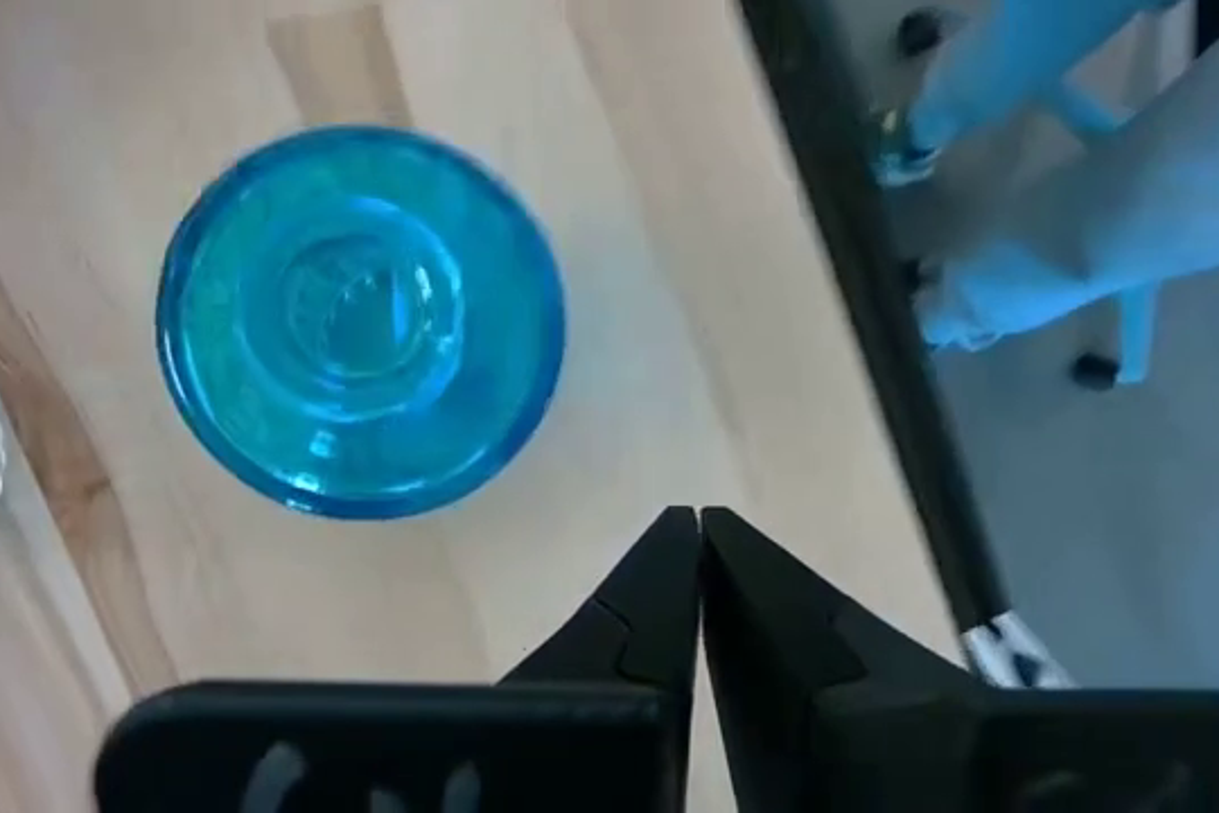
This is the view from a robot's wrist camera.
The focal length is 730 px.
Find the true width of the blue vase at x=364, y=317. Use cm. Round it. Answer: Maybe 7 centimeters.
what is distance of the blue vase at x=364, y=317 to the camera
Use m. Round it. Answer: 0.13 meters, roughly.
